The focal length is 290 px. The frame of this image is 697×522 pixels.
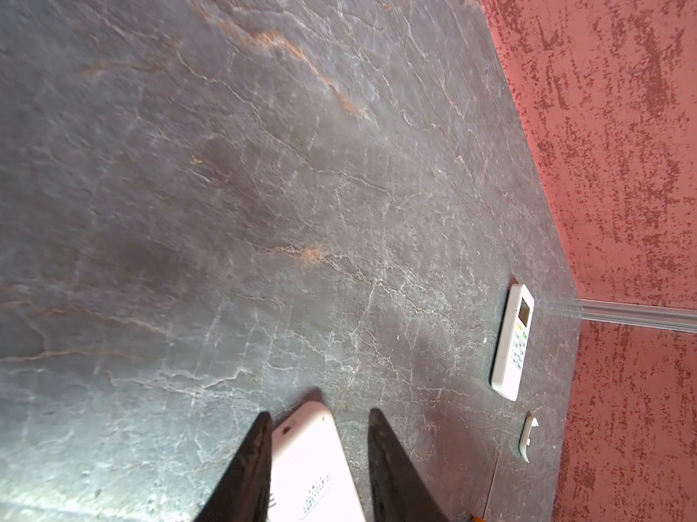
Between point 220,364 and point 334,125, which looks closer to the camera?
point 220,364

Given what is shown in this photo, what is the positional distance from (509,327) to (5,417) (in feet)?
1.412

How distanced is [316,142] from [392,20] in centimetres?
12.8

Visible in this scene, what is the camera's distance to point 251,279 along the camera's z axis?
152 millimetres

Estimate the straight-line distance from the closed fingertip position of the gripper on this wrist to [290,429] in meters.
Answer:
0.083

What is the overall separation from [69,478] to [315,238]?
0.483 feet

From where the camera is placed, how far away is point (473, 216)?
33.5 cm

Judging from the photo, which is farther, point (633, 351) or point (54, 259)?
point (633, 351)

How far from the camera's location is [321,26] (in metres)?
0.182

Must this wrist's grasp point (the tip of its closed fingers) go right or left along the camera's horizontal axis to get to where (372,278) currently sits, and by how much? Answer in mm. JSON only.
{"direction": "right", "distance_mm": 27}

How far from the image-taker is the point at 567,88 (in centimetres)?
40.7

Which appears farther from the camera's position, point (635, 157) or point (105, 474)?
point (635, 157)

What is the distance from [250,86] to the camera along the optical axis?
149mm

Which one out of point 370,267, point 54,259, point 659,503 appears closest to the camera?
point 54,259

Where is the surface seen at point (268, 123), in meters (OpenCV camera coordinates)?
(-0.045, -0.070, 0.157)

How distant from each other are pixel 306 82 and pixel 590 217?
58.8 cm

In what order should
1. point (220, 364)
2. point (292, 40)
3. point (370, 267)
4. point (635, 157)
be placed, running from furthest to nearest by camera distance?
point (635, 157) > point (370, 267) > point (292, 40) > point (220, 364)

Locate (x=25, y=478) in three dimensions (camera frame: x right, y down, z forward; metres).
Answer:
(-0.113, 0.071, 0.092)

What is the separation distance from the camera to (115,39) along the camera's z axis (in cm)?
10.8

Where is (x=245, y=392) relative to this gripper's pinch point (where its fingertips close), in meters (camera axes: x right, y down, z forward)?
(-0.045, 0.014, 0.057)

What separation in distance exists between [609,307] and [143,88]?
0.935 m

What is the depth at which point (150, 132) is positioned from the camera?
0.117 meters

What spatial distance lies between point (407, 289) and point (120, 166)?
0.683ft

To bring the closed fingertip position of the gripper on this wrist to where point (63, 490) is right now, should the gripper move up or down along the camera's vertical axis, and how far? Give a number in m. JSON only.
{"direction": "down", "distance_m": 0.030}

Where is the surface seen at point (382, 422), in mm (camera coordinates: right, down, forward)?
(9, 44, 88)

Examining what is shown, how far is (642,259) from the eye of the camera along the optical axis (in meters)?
0.595

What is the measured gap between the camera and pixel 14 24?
0.088 meters
